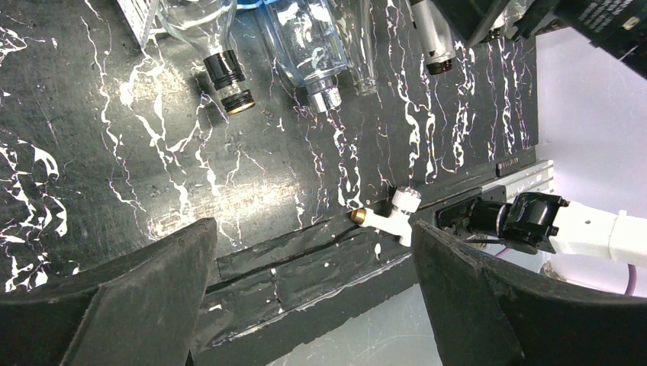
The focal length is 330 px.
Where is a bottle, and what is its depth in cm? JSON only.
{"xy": [304, 42], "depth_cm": 31.9}
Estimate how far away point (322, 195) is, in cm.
43.0
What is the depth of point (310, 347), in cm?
44.2
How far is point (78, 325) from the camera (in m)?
0.064
